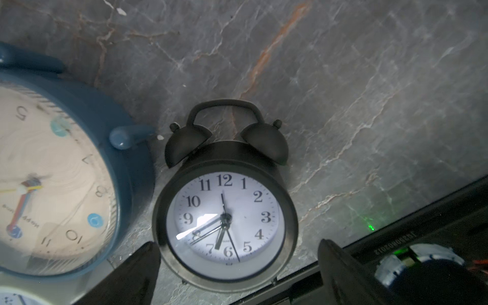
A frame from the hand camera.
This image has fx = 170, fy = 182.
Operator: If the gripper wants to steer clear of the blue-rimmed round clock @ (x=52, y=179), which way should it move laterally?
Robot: Right.
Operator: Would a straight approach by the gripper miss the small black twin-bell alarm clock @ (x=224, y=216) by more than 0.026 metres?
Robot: No.
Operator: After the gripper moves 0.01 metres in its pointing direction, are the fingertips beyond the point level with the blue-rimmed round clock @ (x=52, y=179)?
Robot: No.
